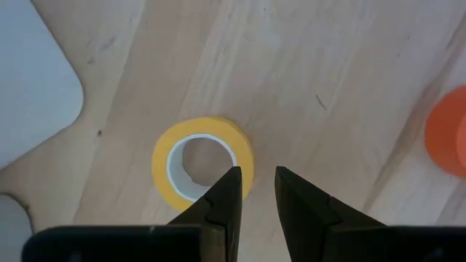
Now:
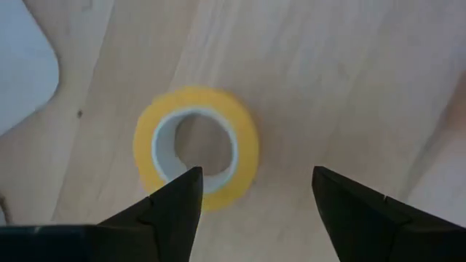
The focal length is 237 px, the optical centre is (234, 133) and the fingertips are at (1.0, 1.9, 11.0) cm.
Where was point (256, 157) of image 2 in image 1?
[252, 173]
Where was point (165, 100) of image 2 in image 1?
[179, 127]
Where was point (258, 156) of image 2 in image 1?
[254, 172]
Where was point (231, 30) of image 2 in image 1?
[232, 66]
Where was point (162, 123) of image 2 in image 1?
[176, 146]
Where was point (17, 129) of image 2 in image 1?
[43, 146]
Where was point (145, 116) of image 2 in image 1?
[162, 141]
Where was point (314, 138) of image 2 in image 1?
[299, 155]
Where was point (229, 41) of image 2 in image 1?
[231, 75]
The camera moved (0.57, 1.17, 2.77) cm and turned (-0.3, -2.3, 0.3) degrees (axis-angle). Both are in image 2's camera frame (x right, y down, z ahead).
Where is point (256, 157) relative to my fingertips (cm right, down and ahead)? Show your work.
Match in image 1: (252, 173)
Lens distortion: small
With the camera's turn undone = (252, 173) rotated by (0.3, 2.3, -0.3) degrees = (262, 172)
Shift in y = 172 - 157 = 15 px
Pixels from centre = 172 - 133 = 39 px
Depth = (focal length * move down - pixels from centre * move ahead) / shift = (237 * 1.17 - 39 * 2.77) / 15 = (277.29 - 108.03) / 15 = 169.26 / 15 = 11.3 cm
Right of the camera = (x - centre x) * depth / focal length = (256 - 234) * 11.3 / 237 = 1.0 cm
Down from the camera = (y - centre y) * depth / focal length = (157 - 133) * 11.3 / 237 = 1.1 cm
From the fingertips = (right, down, depth) - fingertips = (1.0, 1.1, 11.3) - (1.0, 1.9, 11.0) = (0.0, -0.8, 0.3) cm
Between the fingers? maybe
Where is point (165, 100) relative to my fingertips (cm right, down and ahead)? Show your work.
Match in image 1: (179, 127)
Lens distortion: small
With the camera's turn undone = (179, 127) rotated by (0.3, 2.3, -0.3) degrees = (189, 126)
Shift in y = 126 - 100 = 26 px
Pixels from centre = 126 - 133 = -7 px
Depth = (focal length * move down - pixels from centre * move ahead) / shift = (237 * 1.17 - (-7) * 2.77) / 26 = (277.29 - (-19.39)) / 26 = 296.68 / 26 = 11.4 cm
Right of the camera = (x - centre x) * depth / focal length = (165 - 234) * 11.4 / 237 = -3.3 cm
Down from the camera = (y - centre y) * depth / focal length = (100 - 133) * 11.4 / 237 = -1.6 cm
From the fingertips = (right, down, depth) - fingertips = (-3.3, -1.6, 11.4) - (1.0, 1.9, 11.0) = (-4.3, -3.5, 0.4) cm
Between the fingers? no
